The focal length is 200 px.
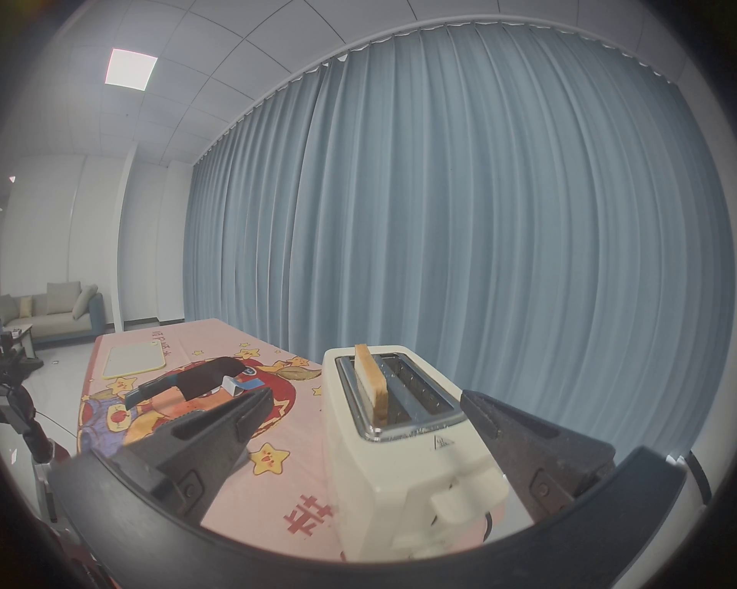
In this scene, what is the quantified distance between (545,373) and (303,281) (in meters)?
1.36

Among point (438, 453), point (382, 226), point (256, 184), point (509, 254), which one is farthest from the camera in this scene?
point (256, 184)

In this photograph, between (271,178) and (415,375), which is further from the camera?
(271,178)

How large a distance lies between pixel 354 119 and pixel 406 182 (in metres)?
0.63

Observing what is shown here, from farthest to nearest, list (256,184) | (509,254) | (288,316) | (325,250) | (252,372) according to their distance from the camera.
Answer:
(256,184) > (288,316) > (325,250) > (509,254) > (252,372)

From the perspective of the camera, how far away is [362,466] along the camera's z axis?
0.10m

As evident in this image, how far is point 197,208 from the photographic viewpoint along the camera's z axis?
7.470ft

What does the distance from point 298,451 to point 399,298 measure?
2.547 ft

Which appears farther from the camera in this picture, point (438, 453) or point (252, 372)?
point (252, 372)

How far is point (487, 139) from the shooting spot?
26.91 inches

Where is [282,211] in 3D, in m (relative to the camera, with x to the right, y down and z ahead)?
(-0.602, -0.581, 1.275)

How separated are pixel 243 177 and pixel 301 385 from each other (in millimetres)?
2038

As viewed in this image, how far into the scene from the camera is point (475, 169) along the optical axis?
714 mm

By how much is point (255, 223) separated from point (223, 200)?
84.1 cm

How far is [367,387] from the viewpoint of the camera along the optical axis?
0.17 metres

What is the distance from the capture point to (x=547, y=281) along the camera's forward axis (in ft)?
2.09

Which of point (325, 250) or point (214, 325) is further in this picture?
point (325, 250)

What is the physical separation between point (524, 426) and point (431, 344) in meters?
0.89

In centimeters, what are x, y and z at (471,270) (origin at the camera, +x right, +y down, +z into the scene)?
(42.9, -9.9, 76.6)

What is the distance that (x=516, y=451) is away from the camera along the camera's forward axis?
0.05 m

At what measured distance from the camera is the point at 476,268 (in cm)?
76.5

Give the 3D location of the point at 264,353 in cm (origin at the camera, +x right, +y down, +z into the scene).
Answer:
(-32.6, 18.7, 56.9)

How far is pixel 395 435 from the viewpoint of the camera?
12.1 cm
